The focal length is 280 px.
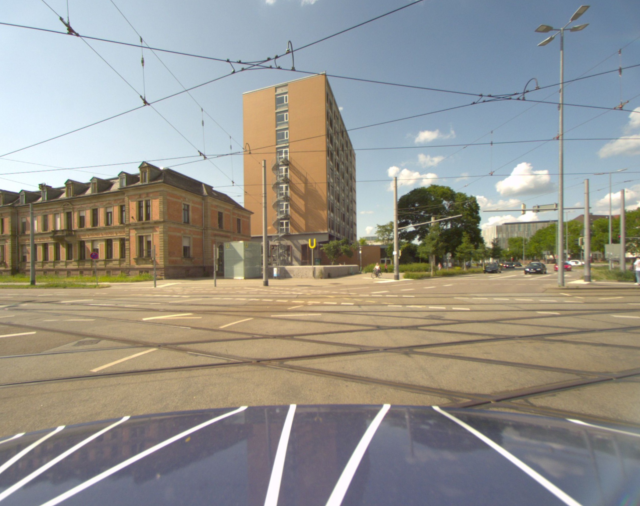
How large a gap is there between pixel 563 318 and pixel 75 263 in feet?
157

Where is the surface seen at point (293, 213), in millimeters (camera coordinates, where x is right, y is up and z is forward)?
(-5635, 7849, 55419)

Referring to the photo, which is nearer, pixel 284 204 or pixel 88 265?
pixel 88 265

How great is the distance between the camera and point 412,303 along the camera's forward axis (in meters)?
12.1

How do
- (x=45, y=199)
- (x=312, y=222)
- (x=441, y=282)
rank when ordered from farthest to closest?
(x=312, y=222), (x=45, y=199), (x=441, y=282)

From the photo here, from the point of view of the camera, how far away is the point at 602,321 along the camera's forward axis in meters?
8.57

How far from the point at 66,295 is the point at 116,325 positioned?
12.5 metres

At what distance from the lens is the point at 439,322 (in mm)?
8465

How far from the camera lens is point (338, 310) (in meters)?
10.4

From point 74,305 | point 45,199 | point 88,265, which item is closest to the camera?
point 74,305

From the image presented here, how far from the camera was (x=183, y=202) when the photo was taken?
3279 cm

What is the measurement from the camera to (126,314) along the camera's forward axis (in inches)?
356

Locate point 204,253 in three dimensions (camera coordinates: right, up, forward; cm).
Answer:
(-1575, -15, 3596)

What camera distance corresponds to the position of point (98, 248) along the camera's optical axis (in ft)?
111

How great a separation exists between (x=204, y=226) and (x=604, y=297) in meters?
36.7

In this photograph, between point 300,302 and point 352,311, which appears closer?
point 352,311

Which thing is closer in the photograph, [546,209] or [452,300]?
[452,300]

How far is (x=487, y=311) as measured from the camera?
10.3 meters

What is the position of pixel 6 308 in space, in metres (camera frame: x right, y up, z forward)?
(-13.15, -2.33, 10.27)

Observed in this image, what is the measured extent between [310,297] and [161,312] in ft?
24.8

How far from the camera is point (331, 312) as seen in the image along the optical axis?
9824mm

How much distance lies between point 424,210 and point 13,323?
6911cm

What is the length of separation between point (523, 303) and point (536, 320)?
4.29 meters
